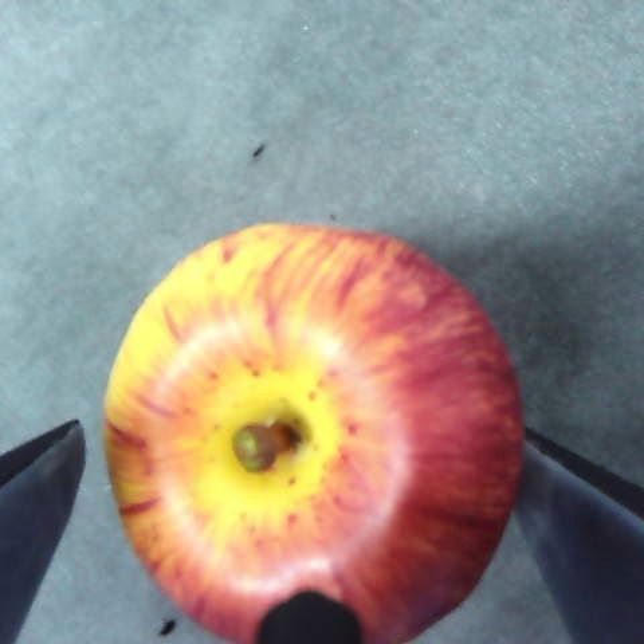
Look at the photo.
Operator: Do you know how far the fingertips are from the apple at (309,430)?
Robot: approximately 4.3 cm
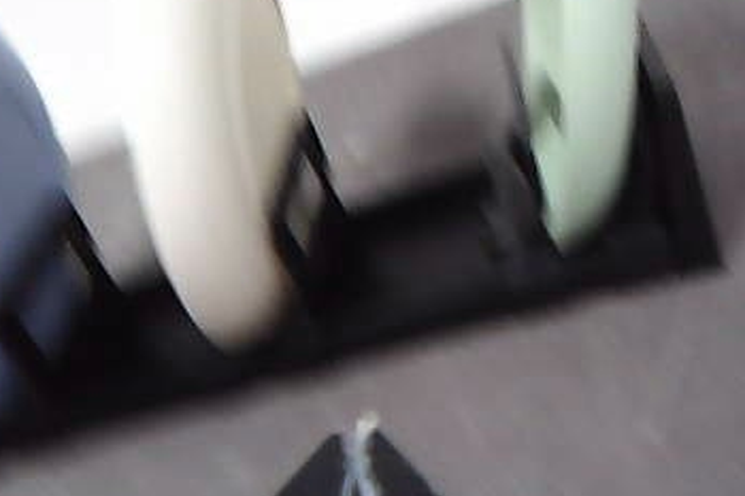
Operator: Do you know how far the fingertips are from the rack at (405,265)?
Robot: approximately 33.8 cm
